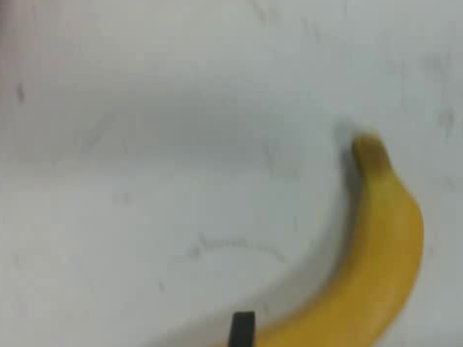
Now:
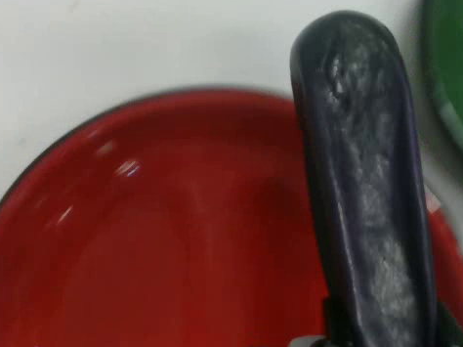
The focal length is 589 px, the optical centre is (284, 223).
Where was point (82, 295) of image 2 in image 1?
out of view
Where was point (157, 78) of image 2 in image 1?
out of view
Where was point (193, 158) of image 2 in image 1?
out of view
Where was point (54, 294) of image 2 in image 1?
out of view
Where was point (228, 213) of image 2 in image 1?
out of view
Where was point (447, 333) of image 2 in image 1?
on the gripper
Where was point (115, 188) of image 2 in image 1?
out of view
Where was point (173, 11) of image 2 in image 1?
out of view
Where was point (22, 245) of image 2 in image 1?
out of view
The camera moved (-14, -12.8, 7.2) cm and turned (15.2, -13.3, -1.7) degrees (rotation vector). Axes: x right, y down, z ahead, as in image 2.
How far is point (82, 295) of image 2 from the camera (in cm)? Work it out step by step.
In image 1: out of view, so can't triangulate
Depth by eye ≈ 30.8 cm
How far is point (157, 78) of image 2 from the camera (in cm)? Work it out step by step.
In image 1: out of view, so can't triangulate
Depth by eye ≈ 32.8 cm
